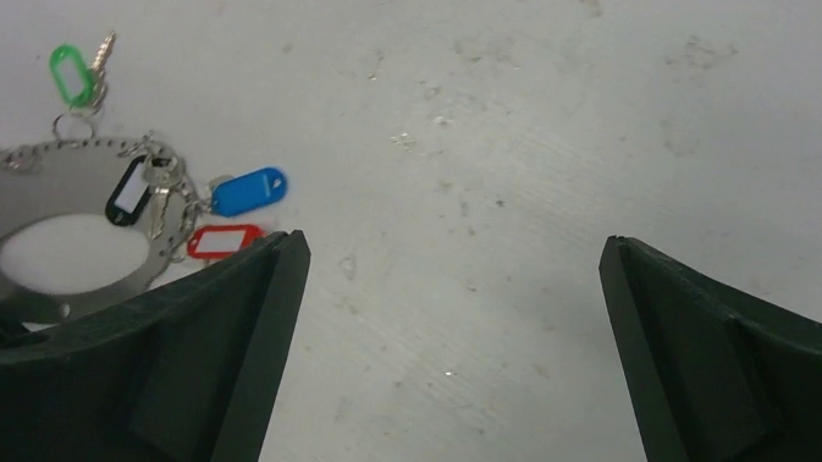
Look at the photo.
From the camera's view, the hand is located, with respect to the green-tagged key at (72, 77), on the right.
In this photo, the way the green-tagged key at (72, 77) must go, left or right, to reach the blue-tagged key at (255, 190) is right.
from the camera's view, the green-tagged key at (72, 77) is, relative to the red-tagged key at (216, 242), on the left.
